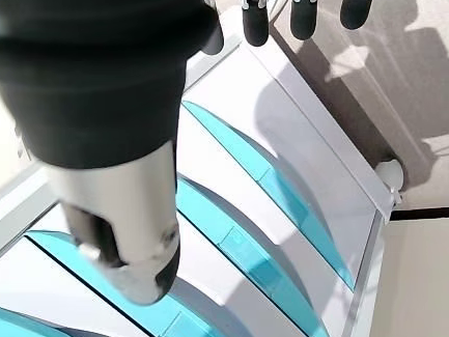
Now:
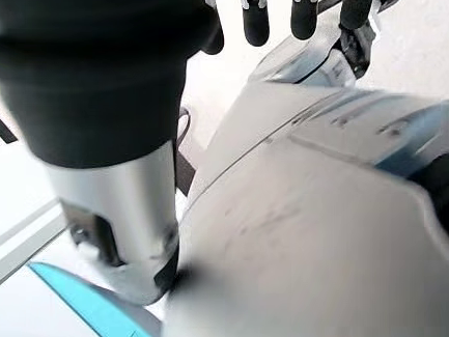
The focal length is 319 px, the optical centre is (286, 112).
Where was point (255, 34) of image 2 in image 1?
on the gripper
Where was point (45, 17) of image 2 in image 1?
on the gripper
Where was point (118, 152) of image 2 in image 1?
on the gripper
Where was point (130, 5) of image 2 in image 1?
on the gripper
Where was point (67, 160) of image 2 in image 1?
on the gripper
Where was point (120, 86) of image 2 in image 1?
on the gripper
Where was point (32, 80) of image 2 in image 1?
on the gripper
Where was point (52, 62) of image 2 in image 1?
on the gripper
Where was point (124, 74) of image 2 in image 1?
on the gripper
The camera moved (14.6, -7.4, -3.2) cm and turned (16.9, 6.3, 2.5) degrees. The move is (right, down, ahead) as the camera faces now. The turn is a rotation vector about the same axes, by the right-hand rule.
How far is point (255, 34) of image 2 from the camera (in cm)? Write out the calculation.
Match in image 1: it moves with the camera, so can't triangulate
Depth by eye ~ 17.3 cm
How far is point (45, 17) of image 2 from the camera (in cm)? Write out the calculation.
Match in image 1: it moves with the camera, so can't triangulate
Depth by eye ~ 4.1 cm
